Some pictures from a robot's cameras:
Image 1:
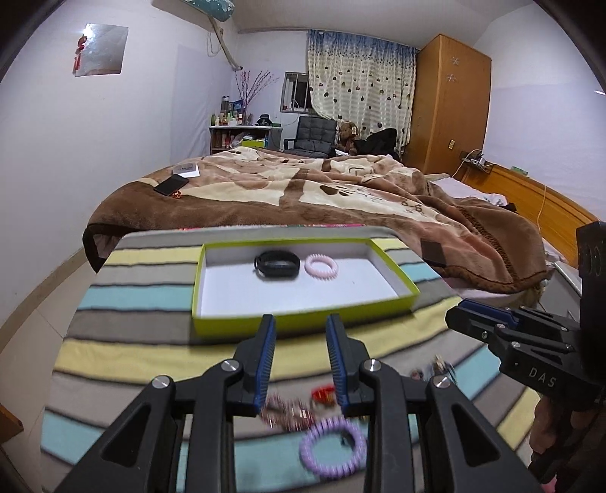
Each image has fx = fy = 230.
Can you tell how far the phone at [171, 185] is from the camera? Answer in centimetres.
The phone at [171, 185] lies at roughly 76.0 cm from the camera.

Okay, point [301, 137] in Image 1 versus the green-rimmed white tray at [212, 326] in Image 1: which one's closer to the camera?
Between point [301, 137] in Image 1 and the green-rimmed white tray at [212, 326] in Image 1, the one more in the foreground is the green-rimmed white tray at [212, 326] in Image 1.

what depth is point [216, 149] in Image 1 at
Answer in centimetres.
Relative to the camera, point [216, 149] in Image 1 sits at a depth of 233.5 cm.

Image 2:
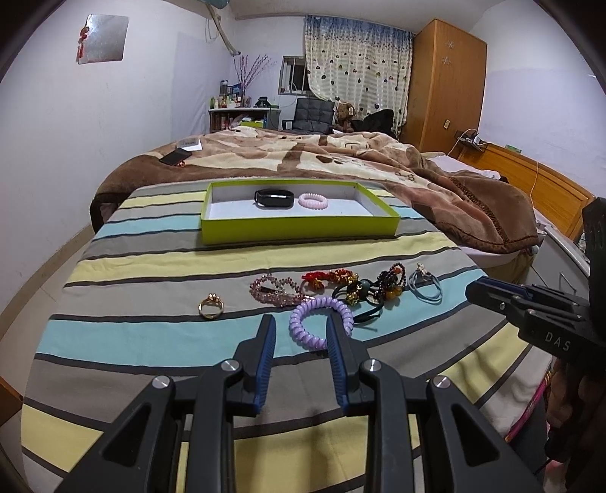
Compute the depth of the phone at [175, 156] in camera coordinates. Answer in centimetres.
In camera coordinates, the phone at [175, 156] has a depth of 78.1 cm.

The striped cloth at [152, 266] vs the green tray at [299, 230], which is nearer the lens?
When the striped cloth at [152, 266] and the green tray at [299, 230] are compared by distance to the camera, the closer is the striped cloth.

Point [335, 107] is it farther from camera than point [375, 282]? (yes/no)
Yes.

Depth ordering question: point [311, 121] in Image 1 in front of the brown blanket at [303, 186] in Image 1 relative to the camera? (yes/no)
No.

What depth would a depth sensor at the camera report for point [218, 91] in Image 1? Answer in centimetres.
Point [218, 91] in Image 1 sits 203.0 cm from the camera.

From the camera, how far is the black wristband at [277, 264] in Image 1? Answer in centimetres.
From the lens, the black wristband at [277, 264] in Image 1 is about 32.1 cm away.

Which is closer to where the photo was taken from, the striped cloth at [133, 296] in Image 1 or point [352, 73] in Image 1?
Comparing the striped cloth at [133, 296] in Image 1 and point [352, 73] in Image 1, the smaller distance from the camera belongs to the striped cloth at [133, 296] in Image 1.

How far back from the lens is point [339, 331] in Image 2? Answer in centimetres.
Point [339, 331] in Image 2 sits 10.4 cm from the camera.

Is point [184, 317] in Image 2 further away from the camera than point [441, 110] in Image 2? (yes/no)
No.

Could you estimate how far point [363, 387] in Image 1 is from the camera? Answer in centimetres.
The depth of point [363, 387] in Image 1 is 7.2 cm.

